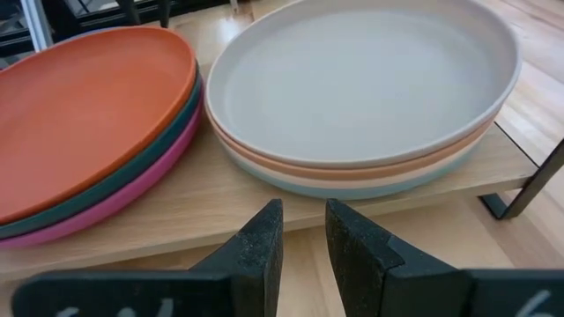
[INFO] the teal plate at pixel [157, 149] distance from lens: 0.17 meters
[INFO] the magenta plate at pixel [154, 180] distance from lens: 0.18 meters
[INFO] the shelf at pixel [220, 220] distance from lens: 0.17 meters
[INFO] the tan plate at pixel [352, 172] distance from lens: 0.14 meters
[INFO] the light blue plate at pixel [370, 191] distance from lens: 0.15 meters
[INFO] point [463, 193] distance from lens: 0.16 meters
